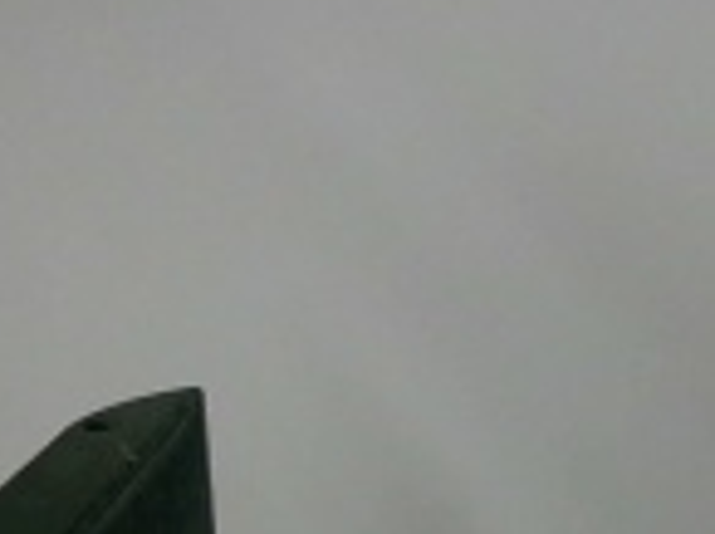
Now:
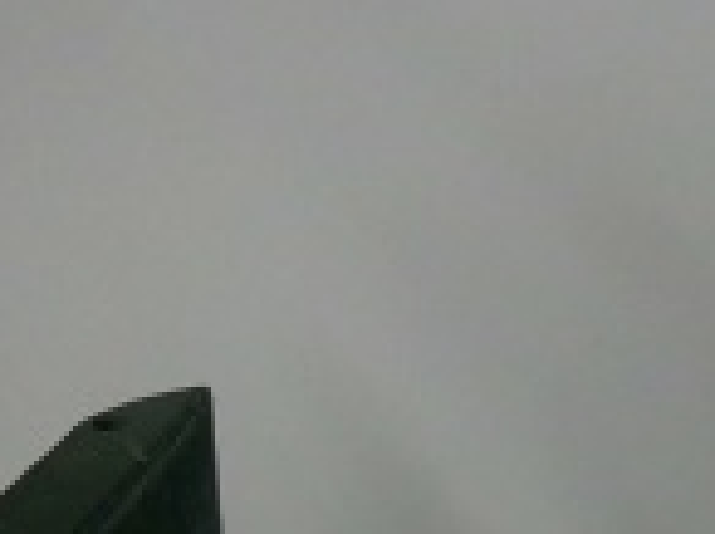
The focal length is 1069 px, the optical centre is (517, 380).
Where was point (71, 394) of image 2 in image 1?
hidden
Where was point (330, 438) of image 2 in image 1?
[345, 458]
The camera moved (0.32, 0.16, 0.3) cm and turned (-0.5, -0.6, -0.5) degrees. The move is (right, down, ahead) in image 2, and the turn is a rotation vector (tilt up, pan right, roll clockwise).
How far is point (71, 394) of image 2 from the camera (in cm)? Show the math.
In image 1: hidden, so can't triangulate
Depth by eye: about 16.0 cm
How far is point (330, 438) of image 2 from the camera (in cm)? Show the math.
In image 1: (345, 458)
Lens distortion: small
With the camera's turn undone = (345, 458) rotated by (0.5, 0.6, 0.5) degrees = (356, 447)
Shift in x = 356 - 330 = 26 px
Pixels from centre = 356 - 517 = -161 px
Depth = (focal length * move right - pixels from centre * move ahead) / shift = (1069 * 0.32 - (-161) * 0.3) / 26 = (342.08 - (-48.3)) / 26 = 390.38 / 26 = 15.0 cm
